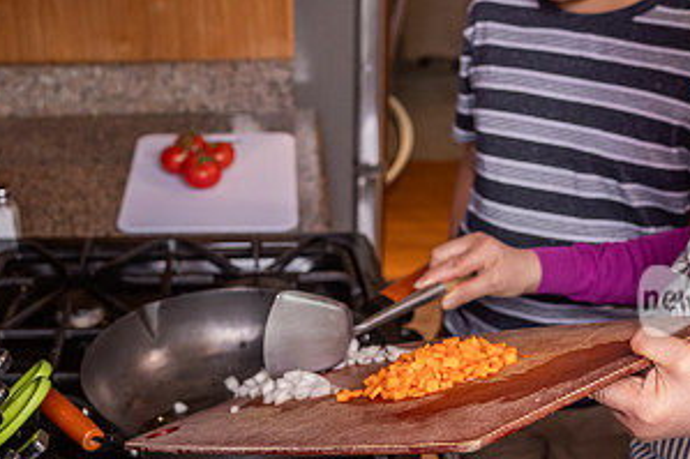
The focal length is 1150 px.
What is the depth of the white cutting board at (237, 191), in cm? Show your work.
Edges: (124, 186), (298, 183)
True size ≈ 33.4 cm
Apparent size = sqrt((298 - 124)^2 + (186 - 183)^2) = 174 px
Depth = focal length * true size / apparent size = 1150 * 33.4 / 174 = 220.7 cm
